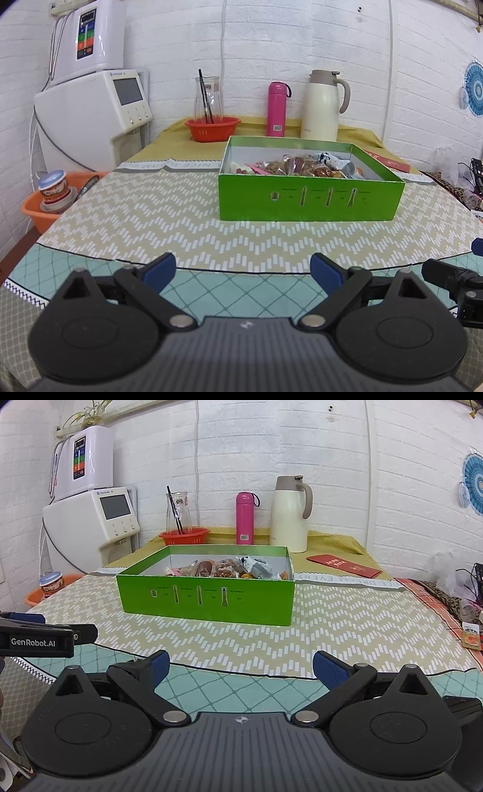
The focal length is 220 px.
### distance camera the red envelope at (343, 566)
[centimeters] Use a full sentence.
The red envelope at (343, 566) lies at roughly 57.7 cm from the camera.

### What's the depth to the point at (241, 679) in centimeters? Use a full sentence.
The point at (241, 679) sits 22.1 cm from the camera.

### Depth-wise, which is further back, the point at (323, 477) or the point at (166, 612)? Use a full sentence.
Between the point at (323, 477) and the point at (166, 612), the one lying at greater depth is the point at (323, 477).

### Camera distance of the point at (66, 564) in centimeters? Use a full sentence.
The point at (66, 564) lies at roughly 76.0 cm from the camera.

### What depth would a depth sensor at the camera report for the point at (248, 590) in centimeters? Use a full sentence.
Looking through the camera, the point at (248, 590) is about 29.6 cm away.

